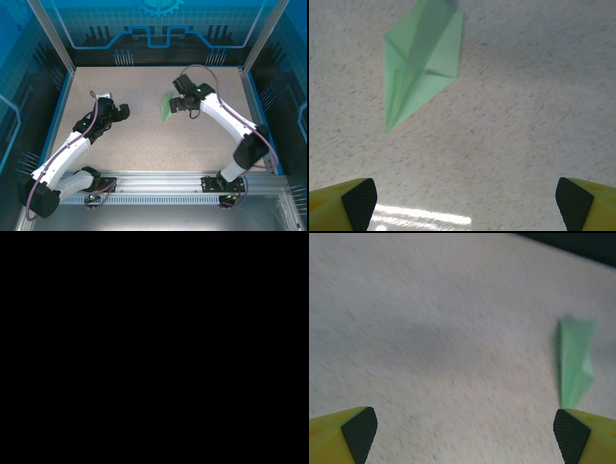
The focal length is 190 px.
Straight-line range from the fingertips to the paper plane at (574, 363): 35.8 centimeters.
